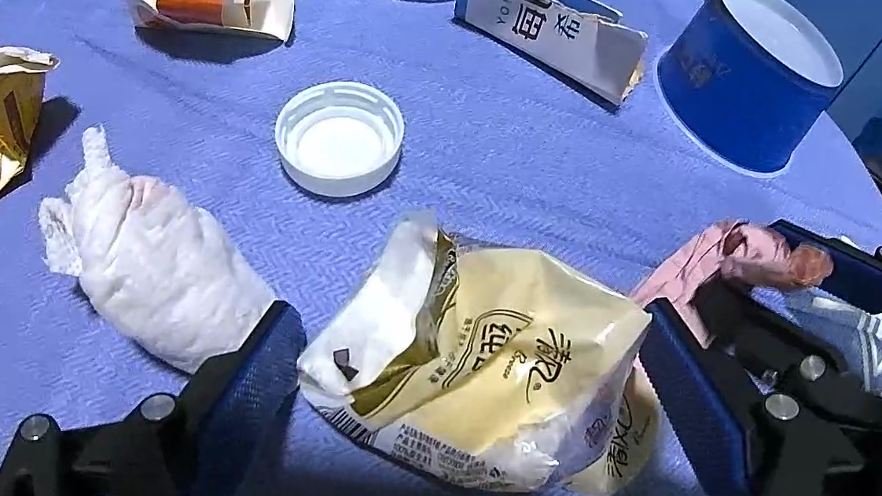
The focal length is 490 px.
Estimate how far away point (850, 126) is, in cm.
108.7
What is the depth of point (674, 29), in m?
0.24
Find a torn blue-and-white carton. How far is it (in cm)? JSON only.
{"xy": [552, 23], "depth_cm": 18.2}
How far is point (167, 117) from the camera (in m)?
0.15
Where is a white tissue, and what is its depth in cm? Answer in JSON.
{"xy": [155, 264], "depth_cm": 9.7}
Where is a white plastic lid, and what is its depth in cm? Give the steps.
Pixel: (338, 133)
Endpoints: (275, 139), (402, 139)
Span in pixels = 402 - 275 = 127 px
Real span ≈ 4.0 cm
Distance from the camera = focal length · real span / span in pixels = 490 · 4.0 / 127 = 15.4 cm
